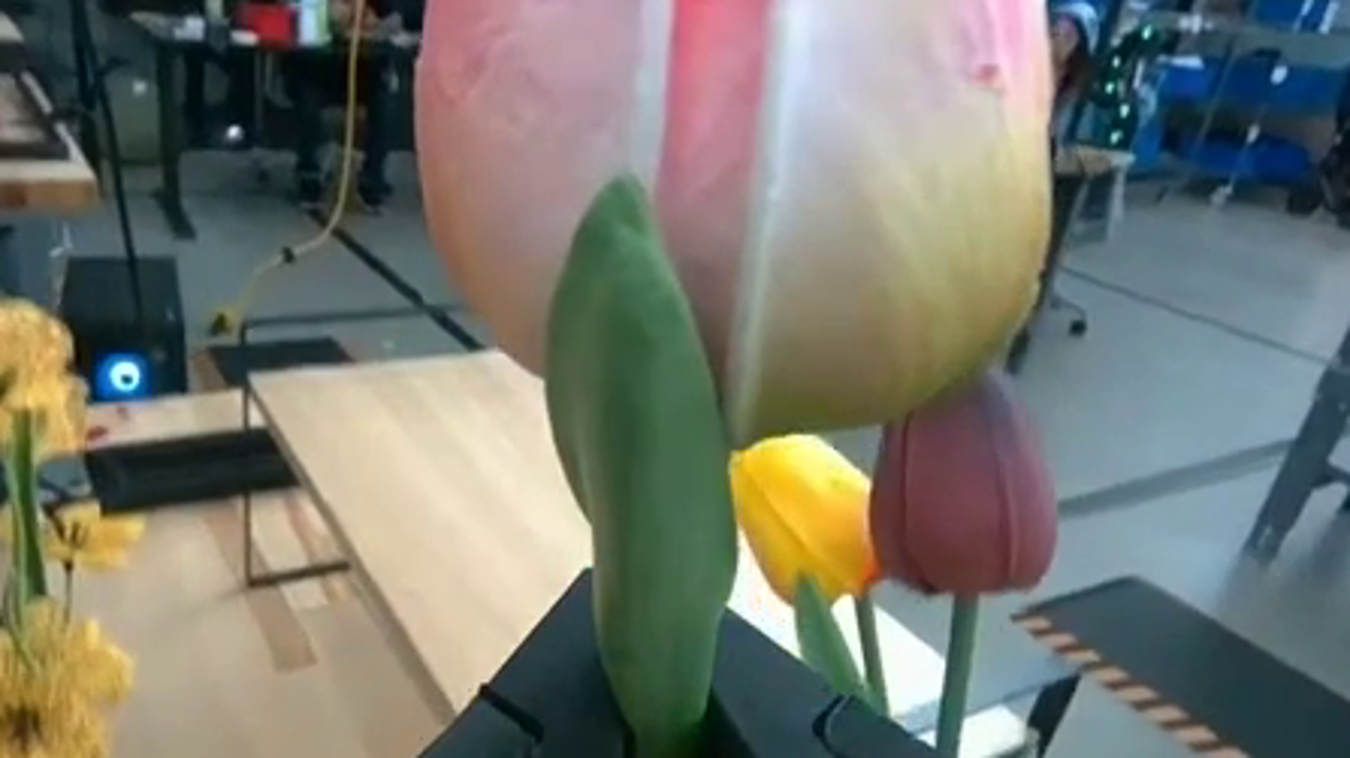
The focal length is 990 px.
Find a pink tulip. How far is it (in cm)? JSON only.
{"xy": [798, 73], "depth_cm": 7.5}
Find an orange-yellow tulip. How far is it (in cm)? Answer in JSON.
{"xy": [798, 490], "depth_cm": 22.0}
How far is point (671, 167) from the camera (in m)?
0.077
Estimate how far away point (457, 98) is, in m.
0.083
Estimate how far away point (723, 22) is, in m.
0.075
